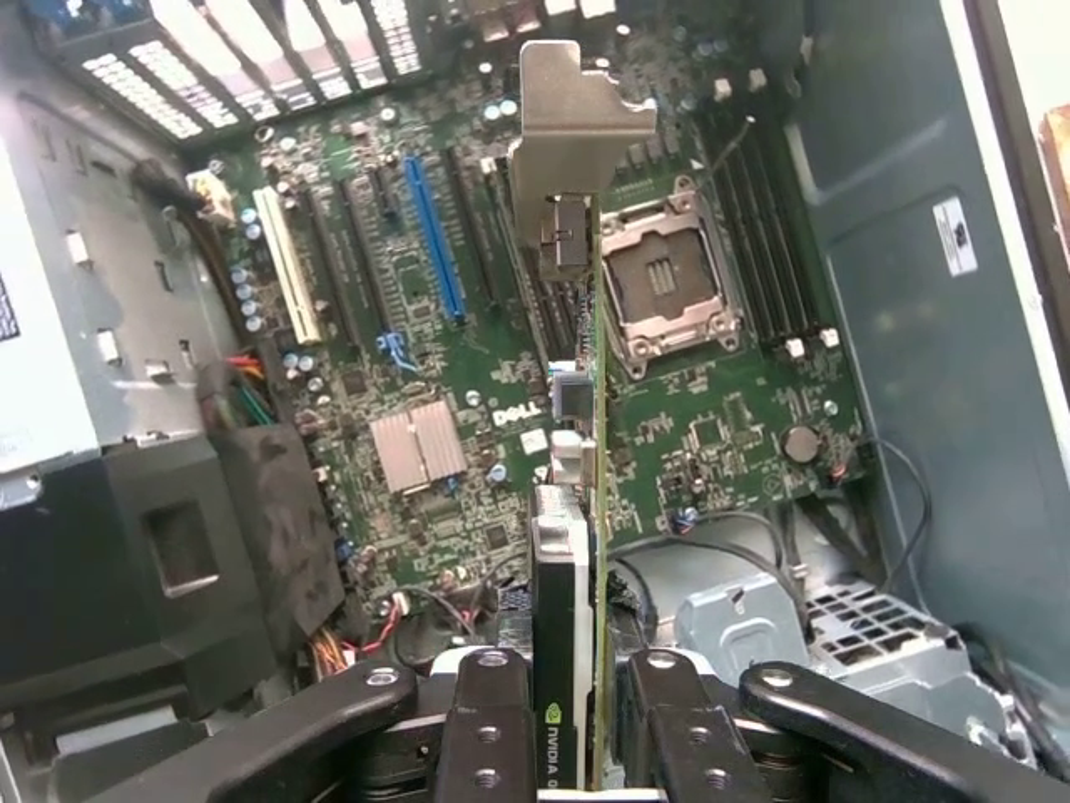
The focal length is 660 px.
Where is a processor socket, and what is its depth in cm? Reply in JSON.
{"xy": [666, 283], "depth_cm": 36.9}
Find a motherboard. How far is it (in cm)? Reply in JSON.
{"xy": [413, 330], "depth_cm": 36.8}
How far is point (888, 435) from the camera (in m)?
0.36
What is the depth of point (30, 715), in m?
0.23
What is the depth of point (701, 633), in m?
0.30
